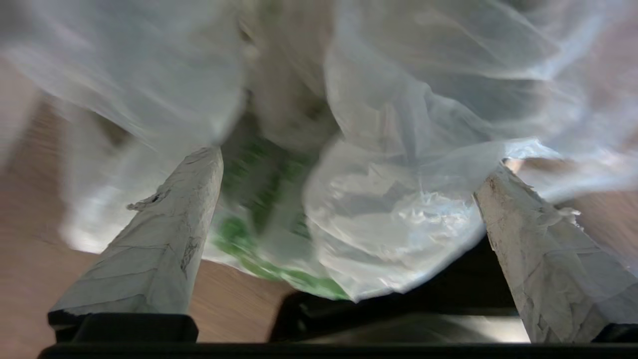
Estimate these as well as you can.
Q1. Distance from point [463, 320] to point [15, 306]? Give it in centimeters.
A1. 139 centimeters

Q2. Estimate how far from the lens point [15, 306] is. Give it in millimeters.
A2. 1049 millimeters

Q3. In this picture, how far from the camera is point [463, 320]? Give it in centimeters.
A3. 33 centimeters

